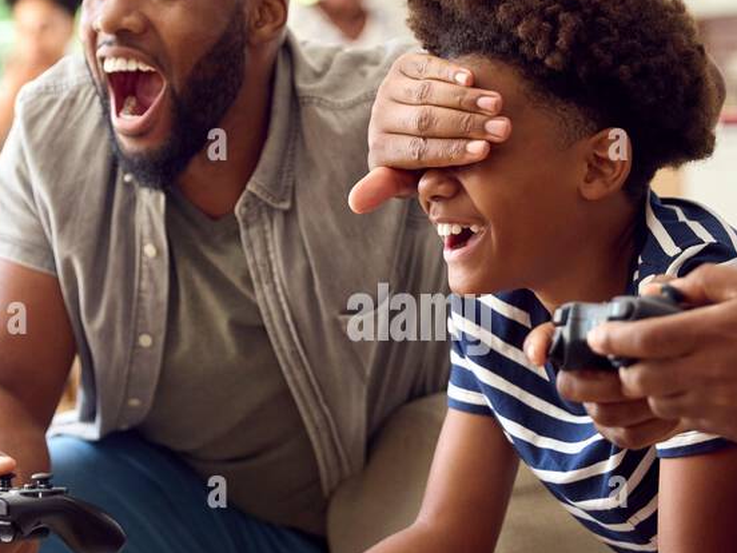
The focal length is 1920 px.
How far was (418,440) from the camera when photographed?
206 cm

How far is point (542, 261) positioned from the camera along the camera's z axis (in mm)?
1432

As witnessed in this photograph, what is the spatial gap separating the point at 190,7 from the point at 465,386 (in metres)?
0.64

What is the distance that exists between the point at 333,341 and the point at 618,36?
705 millimetres

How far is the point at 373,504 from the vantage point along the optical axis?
2055 mm

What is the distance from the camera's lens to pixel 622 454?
145 centimetres

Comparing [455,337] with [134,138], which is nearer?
[455,337]

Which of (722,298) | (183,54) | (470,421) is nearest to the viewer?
(722,298)

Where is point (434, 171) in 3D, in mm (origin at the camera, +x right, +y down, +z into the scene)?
(49, -77, 1429)

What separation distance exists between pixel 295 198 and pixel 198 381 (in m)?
0.22

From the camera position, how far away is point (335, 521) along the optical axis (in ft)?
6.91

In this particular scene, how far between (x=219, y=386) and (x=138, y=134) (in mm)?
287

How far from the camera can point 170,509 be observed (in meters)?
2.09

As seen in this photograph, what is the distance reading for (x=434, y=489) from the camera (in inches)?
62.9

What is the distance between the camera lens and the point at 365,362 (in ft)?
6.81

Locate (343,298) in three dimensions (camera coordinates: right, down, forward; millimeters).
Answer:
(-26, 24, 2064)

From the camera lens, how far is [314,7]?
19.2 feet

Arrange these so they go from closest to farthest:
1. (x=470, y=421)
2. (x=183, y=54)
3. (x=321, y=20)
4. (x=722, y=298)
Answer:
(x=722, y=298) < (x=470, y=421) < (x=183, y=54) < (x=321, y=20)

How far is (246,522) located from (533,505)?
0.38 m

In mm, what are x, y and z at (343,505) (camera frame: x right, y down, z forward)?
(-27, 251, 2098)

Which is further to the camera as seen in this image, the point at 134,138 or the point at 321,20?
the point at 321,20

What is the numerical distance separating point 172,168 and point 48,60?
2.78 m

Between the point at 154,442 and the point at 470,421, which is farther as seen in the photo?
the point at 154,442
